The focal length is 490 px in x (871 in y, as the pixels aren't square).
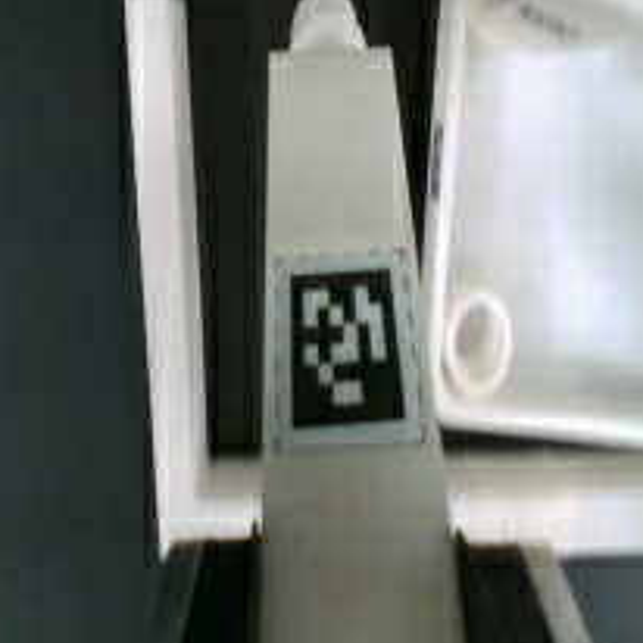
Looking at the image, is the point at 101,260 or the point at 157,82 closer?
the point at 157,82

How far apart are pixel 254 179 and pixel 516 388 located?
6.29 inches

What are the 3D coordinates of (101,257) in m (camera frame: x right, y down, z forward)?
(-0.123, -0.020, 0.277)

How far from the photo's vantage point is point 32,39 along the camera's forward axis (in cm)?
26.0

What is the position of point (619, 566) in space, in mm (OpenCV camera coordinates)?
(184, 85, 305)

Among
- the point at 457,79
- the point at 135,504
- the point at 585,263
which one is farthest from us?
the point at 135,504

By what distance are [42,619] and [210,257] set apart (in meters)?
0.17

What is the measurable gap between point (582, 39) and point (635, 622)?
207 millimetres

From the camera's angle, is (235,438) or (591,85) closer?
(591,85)

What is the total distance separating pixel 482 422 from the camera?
0.846 feet

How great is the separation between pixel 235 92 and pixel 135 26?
52 mm

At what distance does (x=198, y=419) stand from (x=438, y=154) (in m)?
0.15

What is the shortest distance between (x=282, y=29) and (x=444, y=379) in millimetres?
133

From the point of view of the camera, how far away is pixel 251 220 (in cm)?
27.3

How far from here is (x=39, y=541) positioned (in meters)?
0.30

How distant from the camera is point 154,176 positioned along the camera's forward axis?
242 millimetres

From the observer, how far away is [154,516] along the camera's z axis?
11.85 inches

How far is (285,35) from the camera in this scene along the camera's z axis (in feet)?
0.85

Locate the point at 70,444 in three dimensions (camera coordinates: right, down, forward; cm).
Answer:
(-14.9, 4.1, 29.4)

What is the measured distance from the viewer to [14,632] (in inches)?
12.35

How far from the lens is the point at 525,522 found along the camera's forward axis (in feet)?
0.88

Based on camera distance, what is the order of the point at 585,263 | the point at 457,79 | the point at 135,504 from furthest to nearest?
the point at 135,504
the point at 585,263
the point at 457,79
